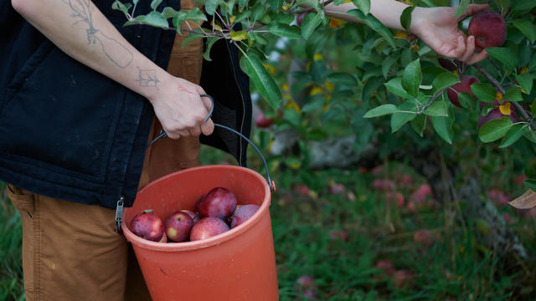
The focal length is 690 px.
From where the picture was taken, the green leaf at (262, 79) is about 46.5in away.
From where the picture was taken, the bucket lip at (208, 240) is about 43.8in away.
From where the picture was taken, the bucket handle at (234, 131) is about 50.1in away.
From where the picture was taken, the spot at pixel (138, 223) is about 47.9in away.
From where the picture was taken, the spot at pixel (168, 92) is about 45.8in away.
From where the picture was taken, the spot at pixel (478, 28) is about 49.3in away.
